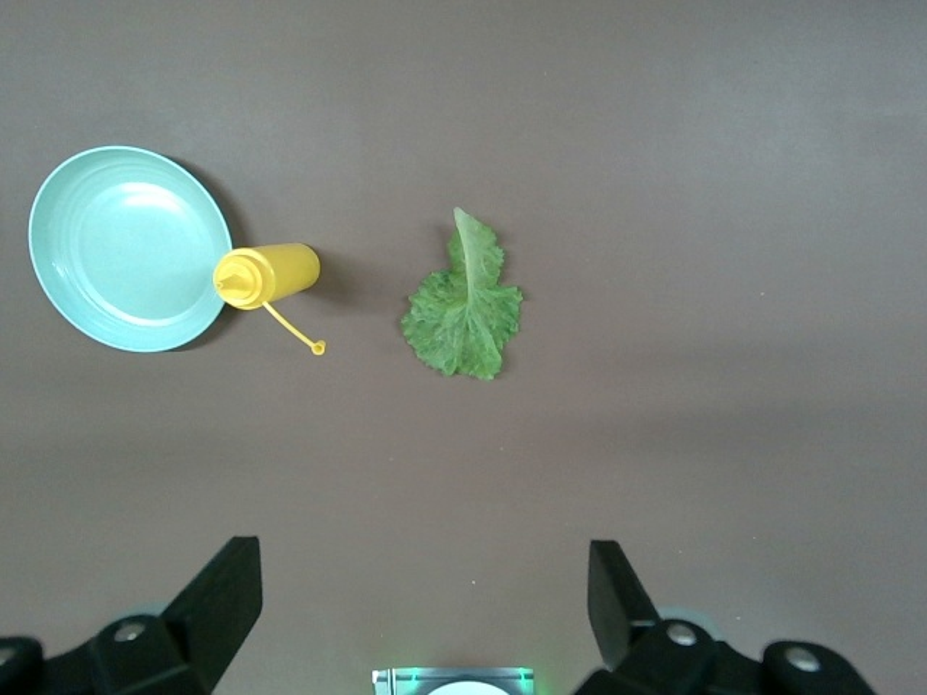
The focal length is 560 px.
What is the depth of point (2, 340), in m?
0.591
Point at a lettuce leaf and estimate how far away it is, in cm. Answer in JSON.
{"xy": [461, 319], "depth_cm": 56.5}
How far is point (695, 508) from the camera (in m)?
0.625
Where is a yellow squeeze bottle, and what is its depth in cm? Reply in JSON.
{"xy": [258, 275], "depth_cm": 42.7}
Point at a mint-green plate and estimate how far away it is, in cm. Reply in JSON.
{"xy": [131, 238], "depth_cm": 55.9}
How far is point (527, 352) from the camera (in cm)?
58.8
